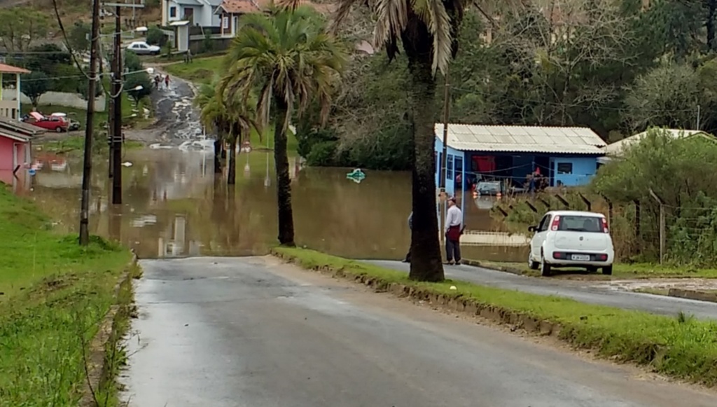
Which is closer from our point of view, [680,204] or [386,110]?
[680,204]

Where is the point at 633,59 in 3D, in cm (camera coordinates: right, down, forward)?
(2125, -1110, 7650)

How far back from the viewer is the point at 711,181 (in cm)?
2842

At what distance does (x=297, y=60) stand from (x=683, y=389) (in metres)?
25.7

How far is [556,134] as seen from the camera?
6762cm

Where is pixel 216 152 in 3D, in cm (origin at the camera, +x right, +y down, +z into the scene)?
(-1102, -395, 7650)

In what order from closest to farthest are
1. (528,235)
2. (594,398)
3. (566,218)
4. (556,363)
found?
(594,398), (556,363), (566,218), (528,235)

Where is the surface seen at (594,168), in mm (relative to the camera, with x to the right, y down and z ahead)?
(15625, -2322, 65625)

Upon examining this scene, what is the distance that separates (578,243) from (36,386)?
18.8 metres

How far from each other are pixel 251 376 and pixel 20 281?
13610 mm

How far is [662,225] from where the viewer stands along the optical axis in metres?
27.4

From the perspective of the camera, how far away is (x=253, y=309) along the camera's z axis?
16.4 meters

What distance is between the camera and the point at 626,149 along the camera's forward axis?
38.4 m

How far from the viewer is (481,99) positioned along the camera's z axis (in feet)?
256

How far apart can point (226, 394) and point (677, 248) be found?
2080cm

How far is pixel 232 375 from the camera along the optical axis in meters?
9.91

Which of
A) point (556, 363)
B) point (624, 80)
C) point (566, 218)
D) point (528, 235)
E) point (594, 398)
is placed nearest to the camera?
point (594, 398)

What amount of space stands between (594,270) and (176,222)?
24670 mm

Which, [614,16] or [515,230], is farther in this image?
[614,16]

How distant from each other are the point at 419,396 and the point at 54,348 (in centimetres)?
364

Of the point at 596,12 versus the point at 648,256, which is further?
the point at 596,12

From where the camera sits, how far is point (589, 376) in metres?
9.88

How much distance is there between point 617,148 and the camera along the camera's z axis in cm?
6000
